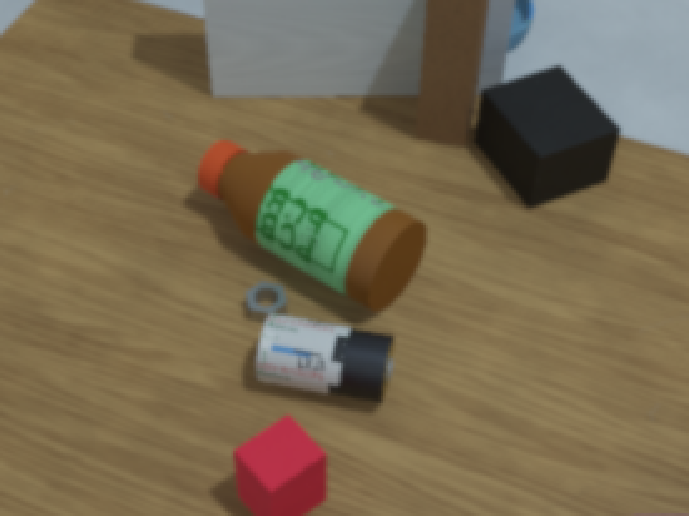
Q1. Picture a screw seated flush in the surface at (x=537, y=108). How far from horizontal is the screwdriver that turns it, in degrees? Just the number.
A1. 90

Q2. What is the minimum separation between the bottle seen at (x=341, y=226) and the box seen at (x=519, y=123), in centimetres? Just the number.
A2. 8

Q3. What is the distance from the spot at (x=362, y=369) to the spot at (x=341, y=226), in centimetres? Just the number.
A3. 8

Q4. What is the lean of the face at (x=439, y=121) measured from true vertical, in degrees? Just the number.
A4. 0

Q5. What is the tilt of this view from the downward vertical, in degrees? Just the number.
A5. 42

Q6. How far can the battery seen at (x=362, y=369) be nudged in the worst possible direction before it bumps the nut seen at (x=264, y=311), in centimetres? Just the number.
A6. 1

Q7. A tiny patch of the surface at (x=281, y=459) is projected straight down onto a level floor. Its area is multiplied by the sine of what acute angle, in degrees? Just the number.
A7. 90

